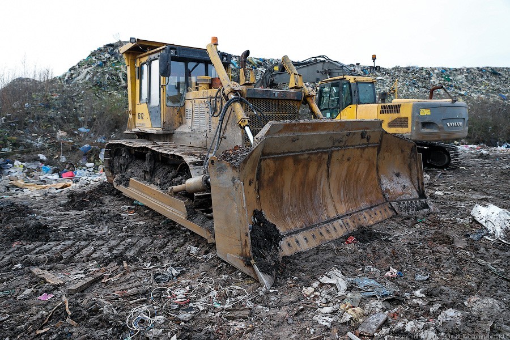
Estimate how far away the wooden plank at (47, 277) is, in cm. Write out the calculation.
Edge pixels: (32, 268), (61, 284)
Physical size ~ 34.8 cm
Size in pixels = sqrt((61 - 32)**2 + (284 - 268)**2) = 33 px
Focal length ~ 370 px
Depth = focal length * physical size / size in pixels = 370 * 34.8 / 33 = 390.2 cm
